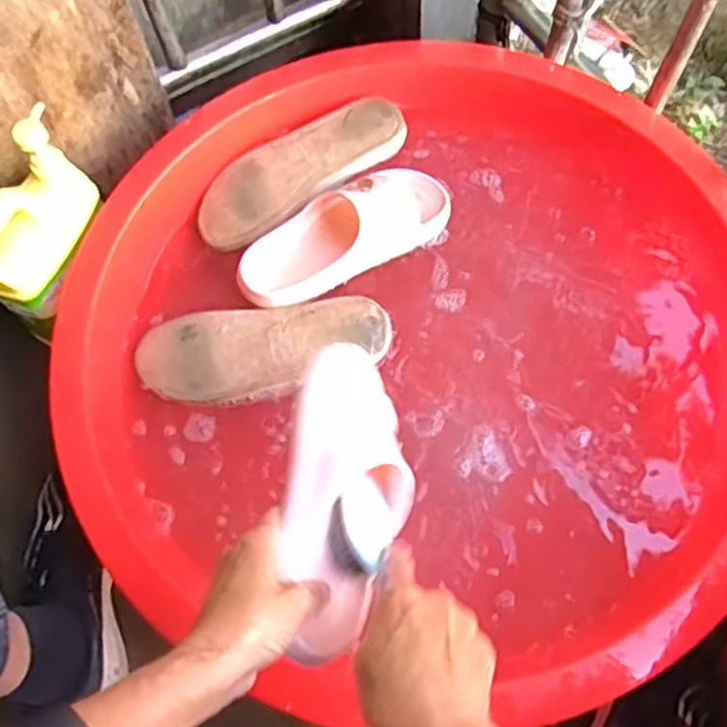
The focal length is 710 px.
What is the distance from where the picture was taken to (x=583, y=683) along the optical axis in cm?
53.5

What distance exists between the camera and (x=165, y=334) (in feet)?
2.368

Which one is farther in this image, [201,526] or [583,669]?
[201,526]

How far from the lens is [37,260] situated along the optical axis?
2.265ft

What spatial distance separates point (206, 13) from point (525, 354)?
0.605m

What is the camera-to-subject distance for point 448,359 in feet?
2.285

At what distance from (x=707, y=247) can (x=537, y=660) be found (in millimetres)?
427

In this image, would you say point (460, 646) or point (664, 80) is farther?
point (664, 80)

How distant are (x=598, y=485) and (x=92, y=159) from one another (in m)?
0.653

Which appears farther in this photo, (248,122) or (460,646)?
(248,122)

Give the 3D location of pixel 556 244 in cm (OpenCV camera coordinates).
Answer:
(20.4, -12.6, 74.8)

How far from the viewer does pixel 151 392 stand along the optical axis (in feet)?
2.337

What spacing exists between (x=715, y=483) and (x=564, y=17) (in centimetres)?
50.9

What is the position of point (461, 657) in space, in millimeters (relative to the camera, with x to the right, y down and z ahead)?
(53, 158, 380)

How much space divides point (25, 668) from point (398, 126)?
0.633 metres

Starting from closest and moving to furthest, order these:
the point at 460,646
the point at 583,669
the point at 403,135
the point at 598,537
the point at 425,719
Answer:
1. the point at 425,719
2. the point at 460,646
3. the point at 583,669
4. the point at 598,537
5. the point at 403,135

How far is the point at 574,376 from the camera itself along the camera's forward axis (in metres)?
0.684

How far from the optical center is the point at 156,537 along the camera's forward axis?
0.651 m

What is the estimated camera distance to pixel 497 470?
658 mm

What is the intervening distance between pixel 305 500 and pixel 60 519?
0.362 meters

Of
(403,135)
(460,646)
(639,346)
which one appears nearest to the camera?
(460,646)

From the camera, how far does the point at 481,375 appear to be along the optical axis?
69.0cm

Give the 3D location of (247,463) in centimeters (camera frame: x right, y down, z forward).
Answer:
(-11.1, 9.5, 67.3)
